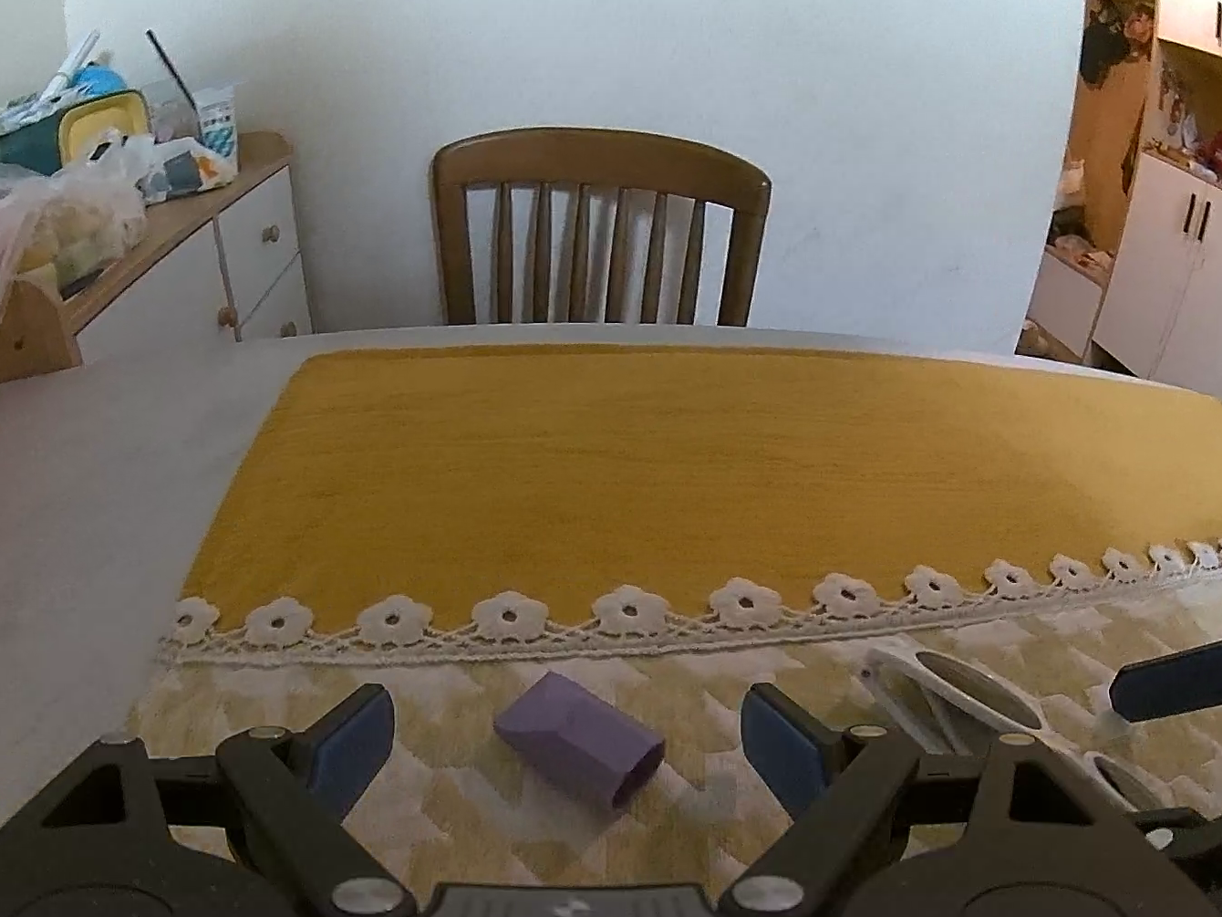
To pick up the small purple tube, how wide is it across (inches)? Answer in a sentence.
Measured across, the small purple tube comes to 1 in.

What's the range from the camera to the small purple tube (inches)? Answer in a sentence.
In camera coordinates, the small purple tube has a depth of 6 in.

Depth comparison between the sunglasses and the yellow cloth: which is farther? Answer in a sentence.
Given the sunglasses and the yellow cloth, the farther one from the lens is the yellow cloth.

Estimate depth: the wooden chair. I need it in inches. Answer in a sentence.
The distance from the camera to the wooden chair comes out to 30 in.

